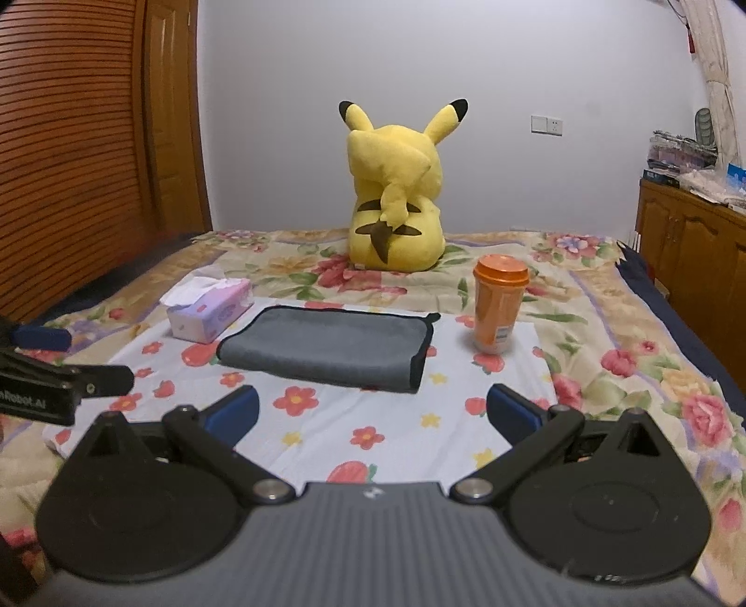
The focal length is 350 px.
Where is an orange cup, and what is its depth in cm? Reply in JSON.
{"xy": [501, 277], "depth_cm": 43.8}
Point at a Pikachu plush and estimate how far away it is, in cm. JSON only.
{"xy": [395, 163], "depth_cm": 70.6}
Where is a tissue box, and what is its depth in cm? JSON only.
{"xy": [200, 321], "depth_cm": 50.6}
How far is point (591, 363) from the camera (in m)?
0.469
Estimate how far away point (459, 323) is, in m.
0.576
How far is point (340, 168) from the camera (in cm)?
173.7
